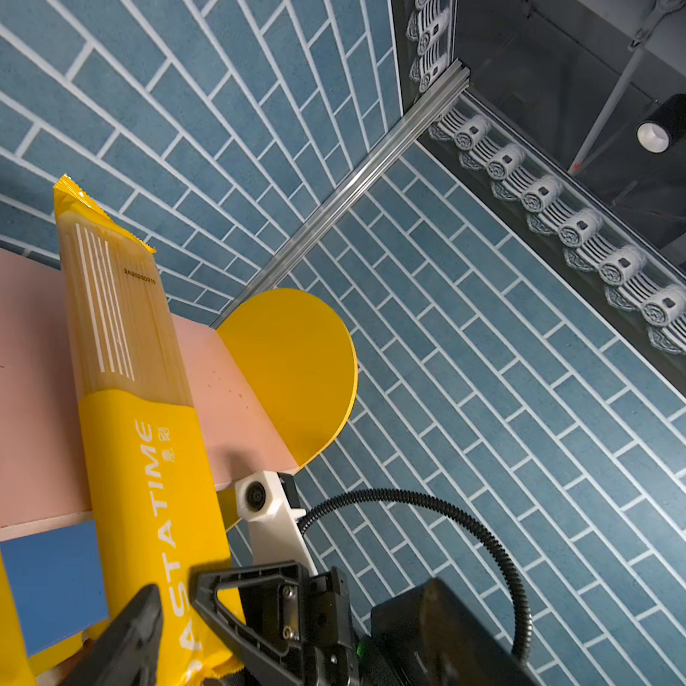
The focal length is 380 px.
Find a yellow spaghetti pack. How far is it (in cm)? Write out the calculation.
Position in the image: (150, 475)
Edges: (83, 438), (197, 420)
Size in pixels = √((197 − 83)² + (438 − 420)²) = 115 px
Real size ≈ 6.8 cm
Distance = focal length × real size ÷ size in pixels = 380 × 6.8 ÷ 115 = 22.5 cm
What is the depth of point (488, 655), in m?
0.07
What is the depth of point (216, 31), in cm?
38.2
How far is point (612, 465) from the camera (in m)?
0.58
